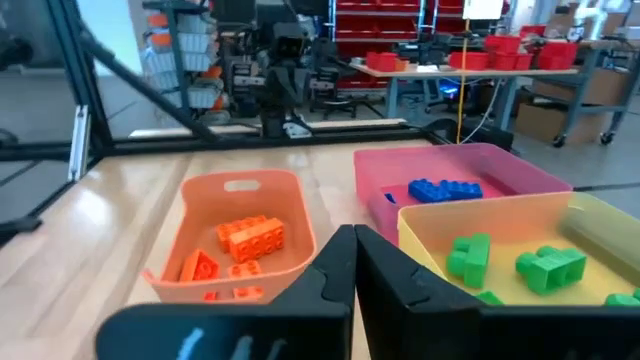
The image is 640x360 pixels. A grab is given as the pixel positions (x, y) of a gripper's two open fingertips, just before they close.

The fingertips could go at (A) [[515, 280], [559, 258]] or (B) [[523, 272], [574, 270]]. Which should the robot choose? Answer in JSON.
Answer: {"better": "A", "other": "finger_hits_object"}

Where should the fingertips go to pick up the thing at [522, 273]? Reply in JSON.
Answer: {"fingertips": [[513, 255], [597, 293]]}

